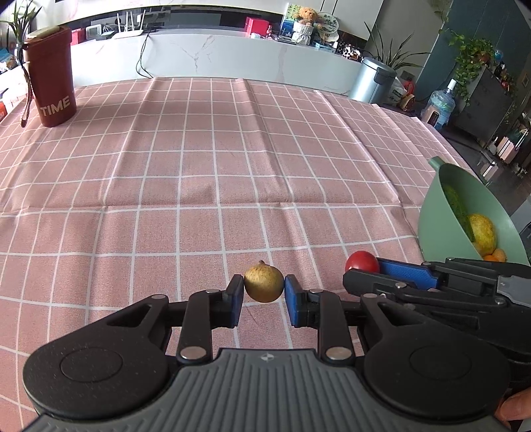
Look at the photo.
The yellow fruit at (262,279) or the grey bin, which one's closer? Reply in plain English. Of the grey bin and the yellow fruit at (262,279), nearest the camera position is the yellow fruit.
How far is the grey bin at (371,87) to the red tomato at (360,260)? Use centimeters. Reply in plain English. A straight line from the grey bin at (371,87) to the red tomato at (360,260) would be 161.6 cm long.
The yellow fruit at (262,279) width? Use centimeters. Reply in plain English. The yellow fruit at (262,279) has a width of 2.4 cm.
Determine whether the red tomato or the bowl at (443,239) is closer to the camera. Reply in plain English. Checking the red tomato against the bowl at (443,239), the one with less depth is the red tomato.
